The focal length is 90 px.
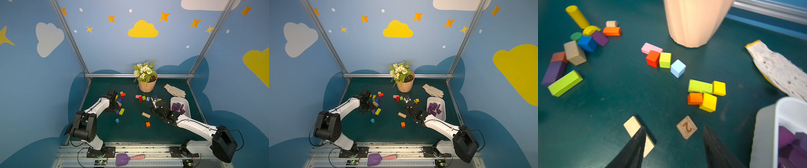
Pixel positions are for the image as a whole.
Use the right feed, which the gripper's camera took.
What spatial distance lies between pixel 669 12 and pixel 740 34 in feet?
0.99

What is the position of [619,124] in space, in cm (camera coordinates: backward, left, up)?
(-21.5, 12.2, -9.7)

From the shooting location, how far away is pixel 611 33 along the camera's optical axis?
0.33 m

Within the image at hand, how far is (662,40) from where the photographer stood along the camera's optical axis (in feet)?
1.10

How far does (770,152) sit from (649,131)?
22.1 centimetres

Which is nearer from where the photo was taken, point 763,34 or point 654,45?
point 654,45

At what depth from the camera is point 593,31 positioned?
12.73 inches

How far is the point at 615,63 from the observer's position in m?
0.29

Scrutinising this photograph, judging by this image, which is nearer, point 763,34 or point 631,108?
point 631,108

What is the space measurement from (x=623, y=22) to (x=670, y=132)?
15.84 inches

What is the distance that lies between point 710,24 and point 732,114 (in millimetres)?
222

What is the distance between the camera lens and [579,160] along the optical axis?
18.5cm

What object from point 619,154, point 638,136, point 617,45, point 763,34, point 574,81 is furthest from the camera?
point 763,34

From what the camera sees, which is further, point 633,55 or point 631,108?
point 633,55

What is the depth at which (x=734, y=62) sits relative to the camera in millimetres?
311

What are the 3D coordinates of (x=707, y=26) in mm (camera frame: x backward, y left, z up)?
(-249, -91, 129)

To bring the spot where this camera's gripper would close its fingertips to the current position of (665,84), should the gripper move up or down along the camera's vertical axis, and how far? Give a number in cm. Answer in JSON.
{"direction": "up", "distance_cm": 3.8}

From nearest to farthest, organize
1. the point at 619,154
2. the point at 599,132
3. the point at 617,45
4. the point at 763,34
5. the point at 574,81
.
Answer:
the point at 619,154
the point at 599,132
the point at 574,81
the point at 617,45
the point at 763,34

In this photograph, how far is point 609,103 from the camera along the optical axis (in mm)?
234

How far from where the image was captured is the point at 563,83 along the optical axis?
23.4 centimetres

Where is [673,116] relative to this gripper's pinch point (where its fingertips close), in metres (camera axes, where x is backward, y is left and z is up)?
(-0.134, -0.002, -0.034)

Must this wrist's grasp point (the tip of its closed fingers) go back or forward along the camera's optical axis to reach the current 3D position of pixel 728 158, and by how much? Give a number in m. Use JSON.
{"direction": "back", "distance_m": 0.034}

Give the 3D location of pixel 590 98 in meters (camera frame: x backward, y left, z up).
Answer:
(-0.236, 0.206, -0.047)

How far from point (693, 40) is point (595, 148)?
34.9cm

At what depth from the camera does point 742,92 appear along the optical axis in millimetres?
265

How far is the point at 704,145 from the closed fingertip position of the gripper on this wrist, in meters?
0.03

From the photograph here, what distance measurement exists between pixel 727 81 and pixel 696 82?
0.327 ft
